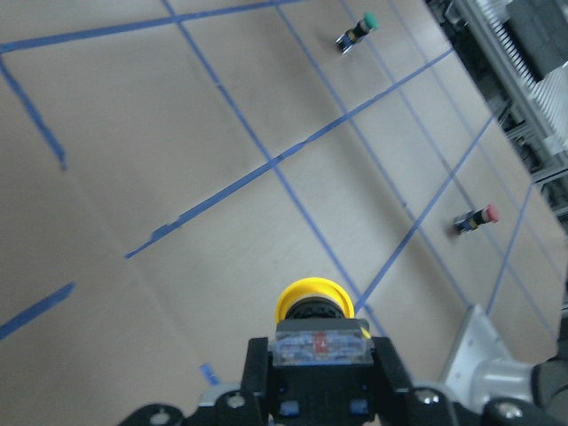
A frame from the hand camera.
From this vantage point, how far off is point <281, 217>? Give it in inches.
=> 22.2in
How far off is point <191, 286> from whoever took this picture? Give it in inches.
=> 17.5in
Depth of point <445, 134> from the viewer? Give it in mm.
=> 1011mm
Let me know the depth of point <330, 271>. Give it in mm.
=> 588mm
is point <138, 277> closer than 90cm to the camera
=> yes
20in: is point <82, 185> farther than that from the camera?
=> no
